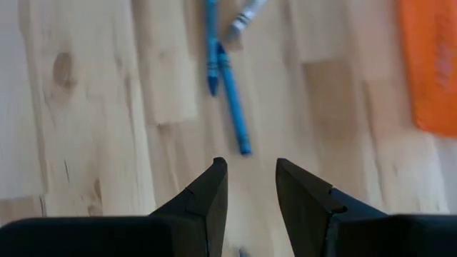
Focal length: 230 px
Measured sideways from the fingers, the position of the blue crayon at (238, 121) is 0.6 cm to the left.
